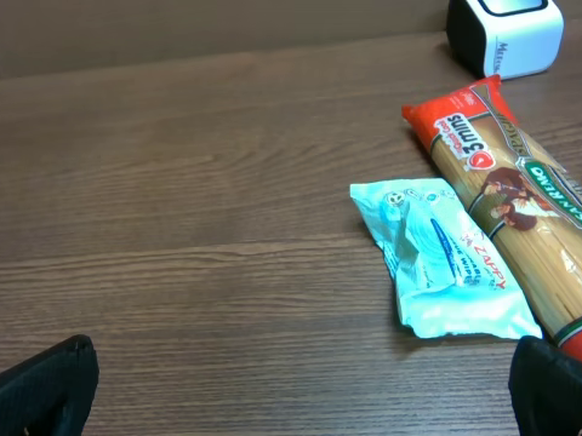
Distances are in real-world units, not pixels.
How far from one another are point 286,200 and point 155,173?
0.14 metres

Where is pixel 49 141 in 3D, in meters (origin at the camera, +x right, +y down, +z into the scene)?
(-0.282, -0.090, 0.459)

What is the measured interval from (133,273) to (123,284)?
11 millimetres

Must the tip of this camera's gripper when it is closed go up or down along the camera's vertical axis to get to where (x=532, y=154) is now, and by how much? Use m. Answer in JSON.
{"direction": "up", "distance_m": 0.083}

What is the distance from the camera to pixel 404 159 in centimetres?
36.4

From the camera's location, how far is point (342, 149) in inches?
15.16

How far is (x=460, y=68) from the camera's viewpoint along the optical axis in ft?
1.56

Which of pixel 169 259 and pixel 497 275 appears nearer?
pixel 497 275

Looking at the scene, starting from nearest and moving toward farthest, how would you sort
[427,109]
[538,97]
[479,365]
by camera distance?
[479,365], [427,109], [538,97]

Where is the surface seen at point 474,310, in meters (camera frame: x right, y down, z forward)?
(0.108, 0.055, 0.229)

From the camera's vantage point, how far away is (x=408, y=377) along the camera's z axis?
0.23m

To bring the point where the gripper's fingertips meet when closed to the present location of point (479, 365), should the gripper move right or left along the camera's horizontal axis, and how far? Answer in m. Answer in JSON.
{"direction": "right", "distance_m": 0.109}

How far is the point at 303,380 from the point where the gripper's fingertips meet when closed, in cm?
14.8

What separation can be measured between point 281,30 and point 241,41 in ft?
0.21

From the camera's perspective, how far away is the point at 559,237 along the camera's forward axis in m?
0.24

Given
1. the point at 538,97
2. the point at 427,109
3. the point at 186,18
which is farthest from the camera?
the point at 186,18

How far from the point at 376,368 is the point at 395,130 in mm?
252

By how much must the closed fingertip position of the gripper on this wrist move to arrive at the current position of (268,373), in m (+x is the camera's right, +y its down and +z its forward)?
(-0.014, 0.059, 0.141)

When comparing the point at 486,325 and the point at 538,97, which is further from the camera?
the point at 538,97

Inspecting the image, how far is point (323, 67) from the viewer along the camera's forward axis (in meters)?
0.52

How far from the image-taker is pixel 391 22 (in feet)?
1.87

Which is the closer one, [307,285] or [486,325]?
[486,325]

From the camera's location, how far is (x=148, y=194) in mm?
368

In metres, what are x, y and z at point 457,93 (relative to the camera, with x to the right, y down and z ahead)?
(0.151, -0.113, 0.355)

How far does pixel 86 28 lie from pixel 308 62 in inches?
13.74

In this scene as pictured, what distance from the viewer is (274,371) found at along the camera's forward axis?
23.6 centimetres
